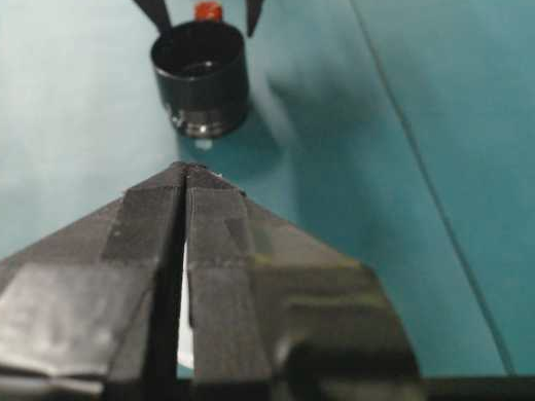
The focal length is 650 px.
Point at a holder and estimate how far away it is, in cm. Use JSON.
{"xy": [201, 77], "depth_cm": 45.8}
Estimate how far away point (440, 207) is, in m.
0.436
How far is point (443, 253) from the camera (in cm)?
41.0
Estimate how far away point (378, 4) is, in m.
0.613
